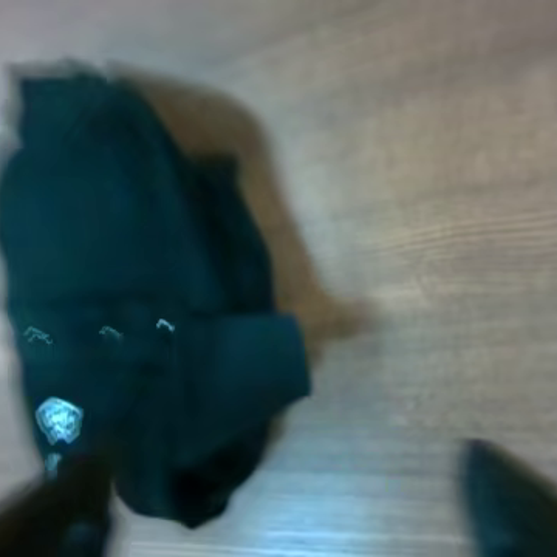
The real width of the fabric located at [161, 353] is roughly 144 millimetres.
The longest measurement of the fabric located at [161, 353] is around 238 millimetres.
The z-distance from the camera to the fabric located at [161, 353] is 241 millimetres.
